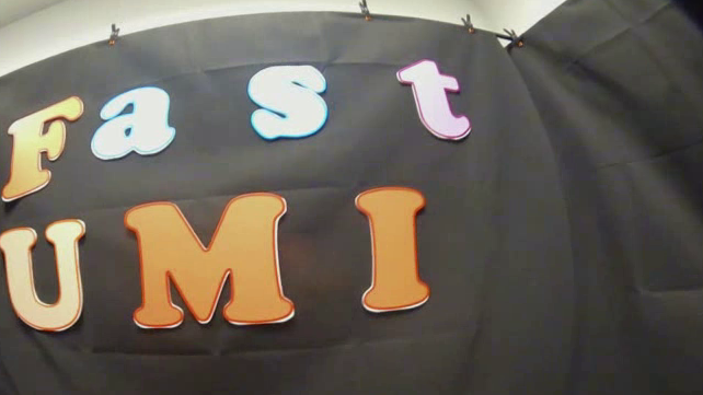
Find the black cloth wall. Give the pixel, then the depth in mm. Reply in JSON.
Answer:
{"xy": [549, 303], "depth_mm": 853}

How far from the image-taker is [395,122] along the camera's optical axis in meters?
0.925

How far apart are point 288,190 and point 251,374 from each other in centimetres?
48.2

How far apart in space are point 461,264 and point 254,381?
22.70 inches

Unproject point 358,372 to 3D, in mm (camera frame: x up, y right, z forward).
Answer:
(-440, 31, 712)

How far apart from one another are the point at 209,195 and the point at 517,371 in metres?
0.939

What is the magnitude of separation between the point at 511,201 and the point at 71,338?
3.960 ft

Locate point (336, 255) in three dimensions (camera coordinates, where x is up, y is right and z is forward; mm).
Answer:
(-144, -31, 775)

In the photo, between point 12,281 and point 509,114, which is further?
point 509,114

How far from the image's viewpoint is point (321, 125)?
880 mm

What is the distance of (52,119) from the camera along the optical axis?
2.563ft

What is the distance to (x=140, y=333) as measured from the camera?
2.111 ft

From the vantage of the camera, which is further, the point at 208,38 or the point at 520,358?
the point at 208,38

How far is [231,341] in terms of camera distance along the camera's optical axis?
67.8 centimetres

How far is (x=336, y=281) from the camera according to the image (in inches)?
29.87

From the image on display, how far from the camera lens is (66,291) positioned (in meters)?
0.632

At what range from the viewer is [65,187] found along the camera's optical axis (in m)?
0.717

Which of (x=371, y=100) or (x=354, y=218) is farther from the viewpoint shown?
(x=371, y=100)
